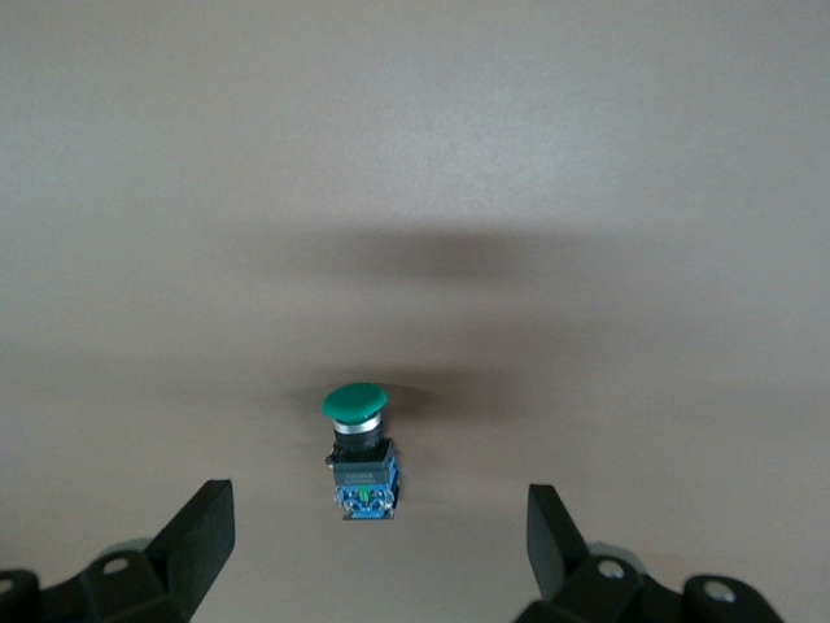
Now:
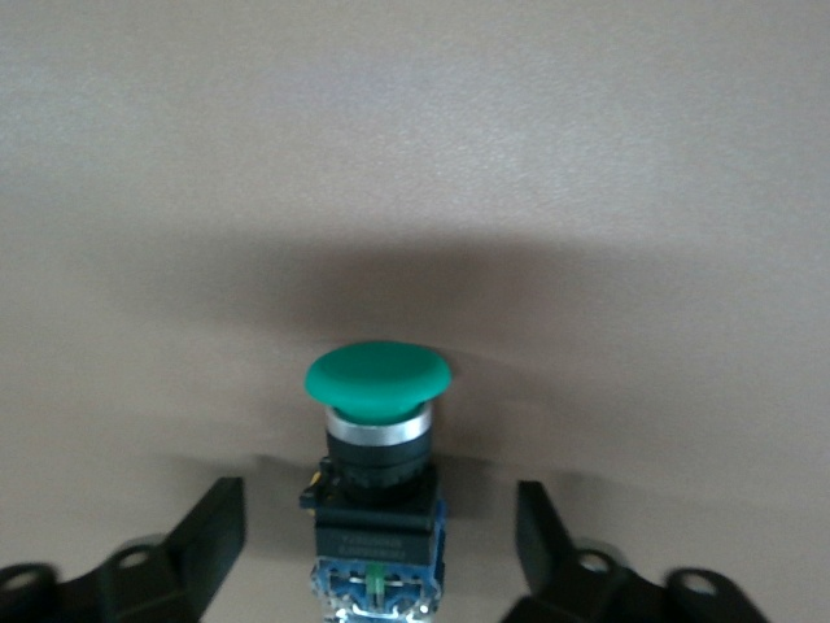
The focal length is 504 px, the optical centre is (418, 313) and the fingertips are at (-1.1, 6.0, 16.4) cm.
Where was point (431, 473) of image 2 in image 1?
[386, 443]
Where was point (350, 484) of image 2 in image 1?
[347, 452]
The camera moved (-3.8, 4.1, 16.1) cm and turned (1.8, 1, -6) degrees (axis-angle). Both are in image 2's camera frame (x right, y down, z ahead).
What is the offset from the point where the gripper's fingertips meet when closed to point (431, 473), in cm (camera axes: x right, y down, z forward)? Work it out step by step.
In image 1: (386, 443)
Lens distortion: small
Without the rotation = (386, 443) rotated by (-1.8, -1, 6) degrees = (362, 456)
Disparity in x = 362 - 431 = -69 px
Pixels from centre = 362 - 418 = -56 px
Depth = (focal length * move right - pixels from centre * move ahead) / disparity = (504 * (-3.8) - (-56) * 16.1) / (-69) = (-1915.2 - (-901.6)) / (-69) = -1013.6 / (-69) = 14.7 cm
Right of the camera = (x - centre x) * depth / focal length = (431 - 418) * 14.7 / 504 = 0.4 cm
Down from the camera = (y - centre y) * depth / focal length = (473 - 313) * 14.7 / 504 = 4.7 cm
From the fingertips = (right, down, depth) - fingertips = (0.4, 4.7, 14.7) - (-1.1, 6.0, 16.4) = (1.5, -1.3, -1.7) cm
Between the fingers? maybe
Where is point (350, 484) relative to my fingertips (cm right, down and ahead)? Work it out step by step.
In image 1: (347, 452)
Lens distortion: small
Without the rotation = (347, 452) rotated by (-1.8, -1, 6) degrees = (322, 461)
Disparity in x = 322 - 350 = -28 px
Pixels from centre = 322 - 418 = -96 px
Depth = (focal length * move right - pixels from centre * move ahead) / disparity = (504 * (-3.8) - (-96) * 16.1) / (-28) = (-1915.2 - (-1545.6)) / (-28) = -369.6 / (-28) = 13.2 cm
Right of the camera = (x - centre x) * depth / focal length = (350 - 418) * 13.2 / 504 = -1.8 cm
Down from the camera = (y - centre y) * depth / focal length = (484 - 313) * 13.2 / 504 = 4.5 cm
From the fingertips = (right, down, depth) - fingertips = (-1.8, 4.5, 13.2) - (-1.1, 6.0, 16.4) = (-0.7, -1.5, -3.2) cm
Between the fingers? no
